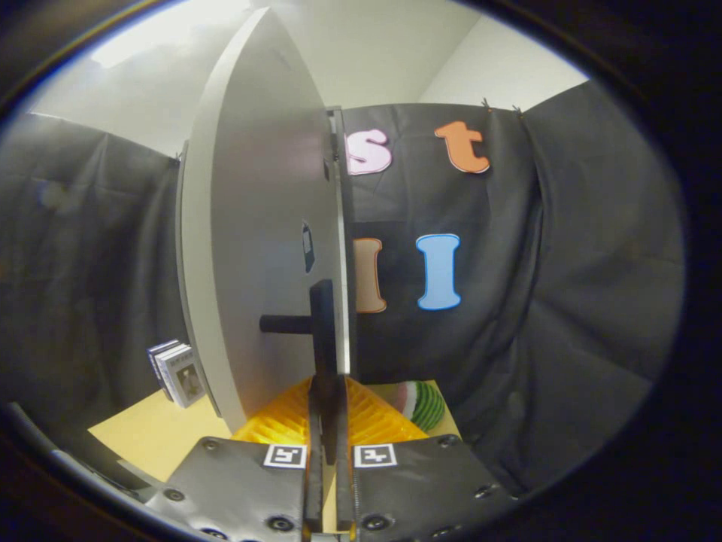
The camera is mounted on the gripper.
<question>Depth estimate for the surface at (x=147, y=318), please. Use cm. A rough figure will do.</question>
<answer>75 centimeters.</answer>
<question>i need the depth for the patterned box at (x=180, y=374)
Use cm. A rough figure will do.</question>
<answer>61 centimeters.</answer>
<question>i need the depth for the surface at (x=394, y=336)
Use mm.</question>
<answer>837 millimeters.</answer>
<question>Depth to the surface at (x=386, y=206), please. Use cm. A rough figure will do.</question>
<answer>77 centimeters.</answer>
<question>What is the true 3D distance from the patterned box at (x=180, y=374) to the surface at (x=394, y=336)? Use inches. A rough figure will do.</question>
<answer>31 inches.</answer>
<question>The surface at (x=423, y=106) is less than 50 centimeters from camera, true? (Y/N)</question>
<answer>N.</answer>
